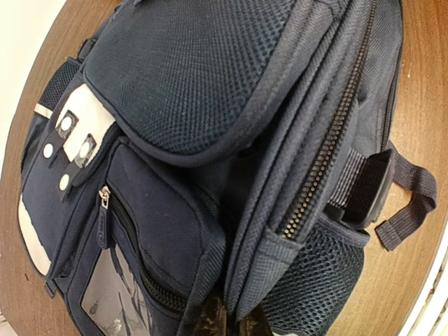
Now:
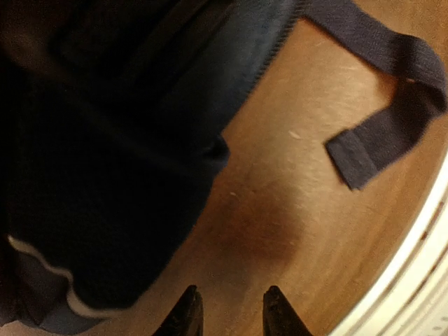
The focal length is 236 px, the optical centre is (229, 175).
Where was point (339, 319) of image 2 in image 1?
out of view
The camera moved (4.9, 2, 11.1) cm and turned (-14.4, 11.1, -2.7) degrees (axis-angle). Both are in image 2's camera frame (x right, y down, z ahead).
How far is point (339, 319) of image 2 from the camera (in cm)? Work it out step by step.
Same point in image 1: out of view, so can't triangulate
Depth by eye ≈ 12.1 cm
